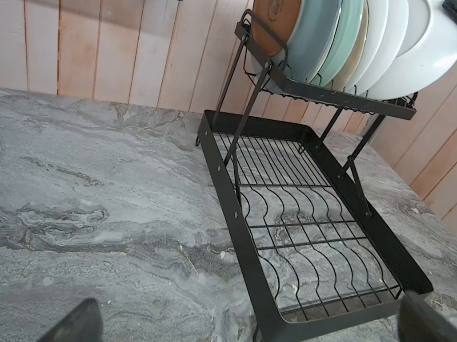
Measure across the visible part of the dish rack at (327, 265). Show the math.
Real span ≈ 36.2 cm
Edge pixels: (282, 40), (362, 323)
Apparent span = √((362 - 282)² + (323 - 40)²) = 294 px
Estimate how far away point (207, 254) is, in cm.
43.4
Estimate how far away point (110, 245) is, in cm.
39.3
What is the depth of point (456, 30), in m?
0.391
